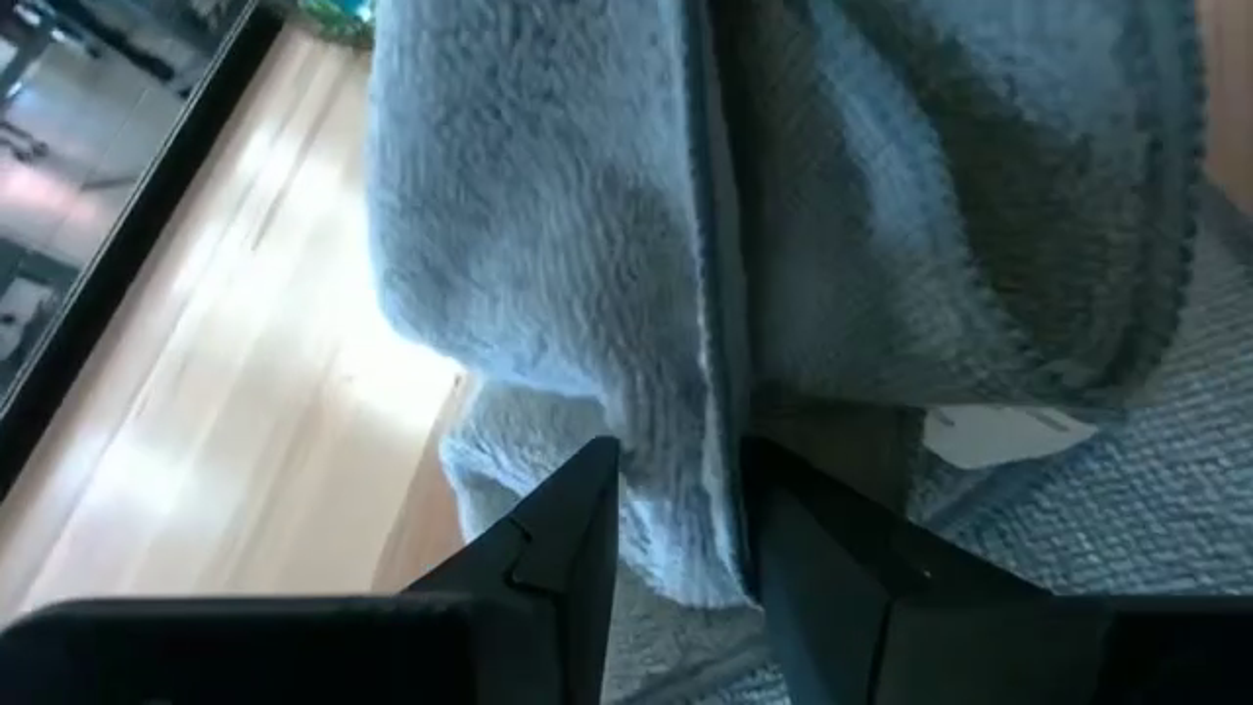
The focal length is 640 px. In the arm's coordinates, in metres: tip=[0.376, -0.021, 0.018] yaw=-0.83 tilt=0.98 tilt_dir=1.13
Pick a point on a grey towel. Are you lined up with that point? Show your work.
Grey towel: at (715, 422)
Where the gripper would land if it went straight down: (689, 469)
Offset right in the image ≈ 0.011 m
Offset up in the image ≈ 0.001 m
Image right, in the arm's axes = (cos(yaw), sin(yaw)) = (cos(-0.83), sin(-0.83)) = (0.675, -0.738)
Image up, in the arm's axes = (-sin(yaw), cos(yaw)) = (0.738, 0.675)
Move = offset right · image right + offset up · image up = 0.011 · (0.675, -0.738) + 0.001 · (0.738, 0.675) = (0.008, -0.007) m
Target = tip + move = (0.376, -0.021) + (0.008, -0.007) = (0.384, -0.028) m
Distance to move = √(0.008² + (-0.007)²) = 0.011 m
Lined up (within 0.02 m)? 0.011 < 0.02, so yes
